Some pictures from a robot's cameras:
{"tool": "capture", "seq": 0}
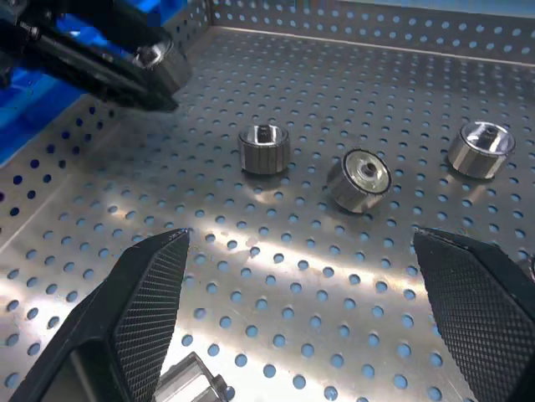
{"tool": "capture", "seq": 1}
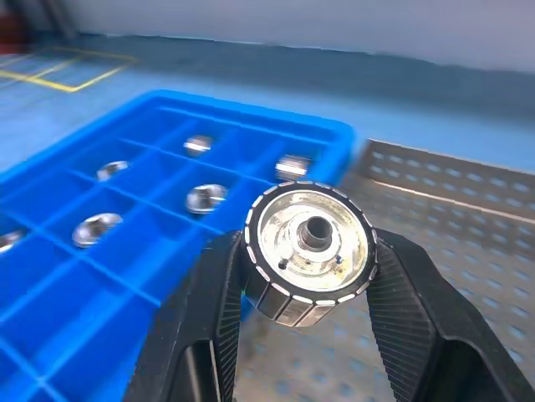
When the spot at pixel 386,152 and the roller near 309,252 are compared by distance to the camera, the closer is the roller near 309,252.
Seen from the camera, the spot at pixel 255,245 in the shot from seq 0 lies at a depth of 0.216 metres.
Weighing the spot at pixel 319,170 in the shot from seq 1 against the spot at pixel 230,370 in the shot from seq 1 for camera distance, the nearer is the spot at pixel 230,370 in the shot from seq 1.
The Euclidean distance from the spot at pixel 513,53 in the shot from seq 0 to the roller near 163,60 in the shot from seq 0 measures 0.350 metres.
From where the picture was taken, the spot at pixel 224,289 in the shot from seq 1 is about 0.071 metres away.
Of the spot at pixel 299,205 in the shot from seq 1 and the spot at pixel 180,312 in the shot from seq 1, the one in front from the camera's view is the spot at pixel 180,312 in the shot from seq 1.
